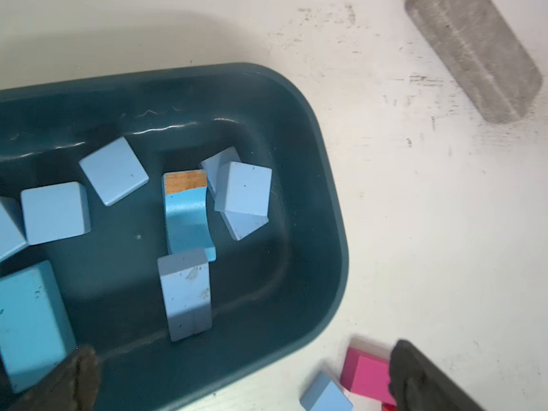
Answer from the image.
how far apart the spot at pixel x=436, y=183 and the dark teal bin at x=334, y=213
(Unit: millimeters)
179 millimeters.
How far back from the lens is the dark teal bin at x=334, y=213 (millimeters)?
213 millimeters.
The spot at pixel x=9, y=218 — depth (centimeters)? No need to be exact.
17 centimeters.
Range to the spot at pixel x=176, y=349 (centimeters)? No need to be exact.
22 centimeters.
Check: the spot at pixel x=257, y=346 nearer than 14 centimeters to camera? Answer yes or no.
No.
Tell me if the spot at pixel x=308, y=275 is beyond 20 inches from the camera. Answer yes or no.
No.
